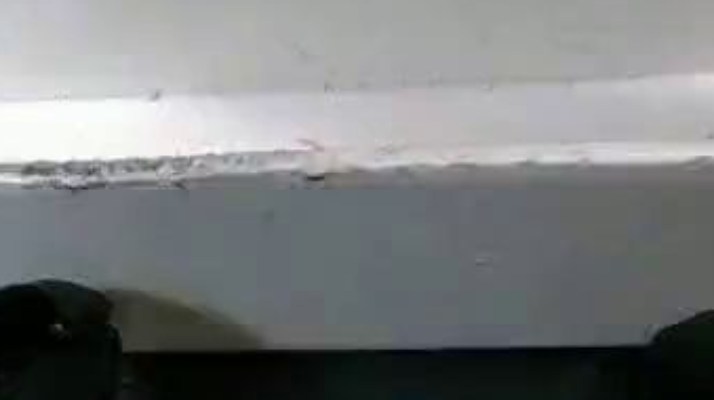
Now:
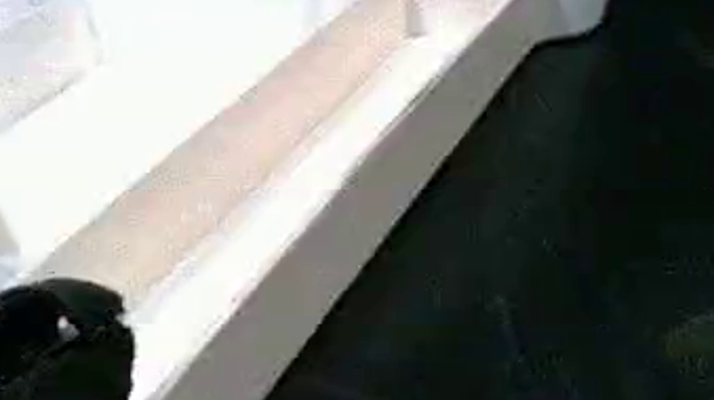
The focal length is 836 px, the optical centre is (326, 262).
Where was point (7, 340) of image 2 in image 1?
on the gripper
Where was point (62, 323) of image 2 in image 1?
on the gripper
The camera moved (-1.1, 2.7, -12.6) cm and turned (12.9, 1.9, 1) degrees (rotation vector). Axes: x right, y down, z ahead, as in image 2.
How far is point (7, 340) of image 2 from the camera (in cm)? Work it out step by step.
In image 1: it moves with the camera, so can't triangulate
Depth: about 8.2 cm
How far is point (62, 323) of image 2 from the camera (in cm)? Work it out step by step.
In image 1: it moves with the camera, so can't triangulate
Depth: about 8.7 cm
